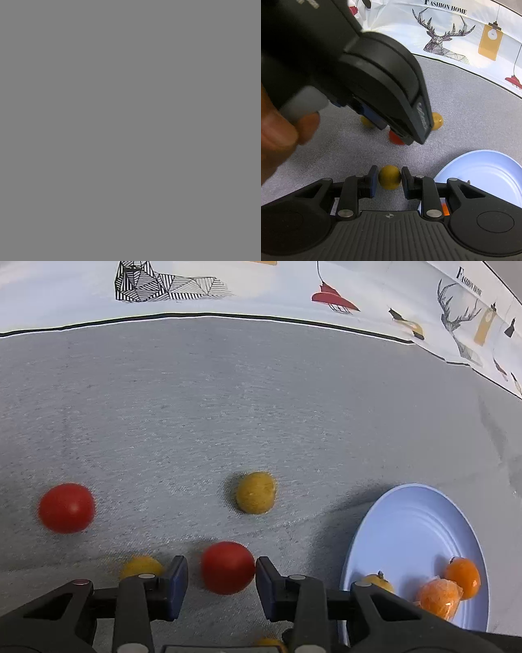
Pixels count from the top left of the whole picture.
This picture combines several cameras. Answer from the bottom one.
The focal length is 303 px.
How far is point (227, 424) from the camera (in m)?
0.223
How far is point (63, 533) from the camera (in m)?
0.155
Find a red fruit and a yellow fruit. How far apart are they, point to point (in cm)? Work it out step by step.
Red fruit: at (227, 567), depth ≈ 14.8 cm
Yellow fruit: at (256, 492), depth ≈ 19.1 cm
Difference in the image plane ≈ 4.2 cm
Depth difference = 19.1 - 14.8 = 4.3 cm
Straight-line distance = sqrt(difference in the image plane^2 + depth difference^2) = sqrt(4.2^2 + 4.3^2) = 6.0 cm
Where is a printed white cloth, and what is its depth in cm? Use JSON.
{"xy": [191, 267], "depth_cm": 28.3}
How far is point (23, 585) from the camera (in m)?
0.146
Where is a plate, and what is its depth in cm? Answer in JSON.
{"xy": [407, 527], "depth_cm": 22.4}
